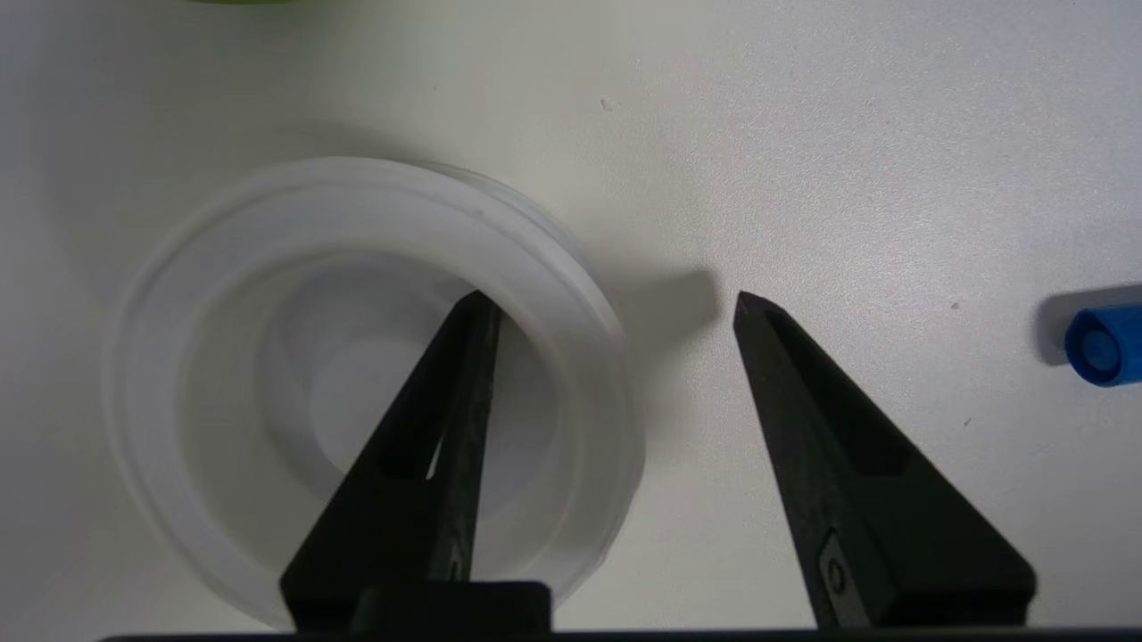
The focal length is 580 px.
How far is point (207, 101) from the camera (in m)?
0.126
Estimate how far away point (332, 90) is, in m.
0.124
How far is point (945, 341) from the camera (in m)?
0.135
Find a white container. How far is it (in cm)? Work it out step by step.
Location: (287, 304)
Opposite edges: (106, 412), (622, 361)
Apparent size = √((622 − 106)² + (412 − 361)²) = 519 px
True size ≈ 10.4 cm
Distance = focal length × true size ÷ apparent size = 580 × 10.4 ÷ 519 = 11.6 cm
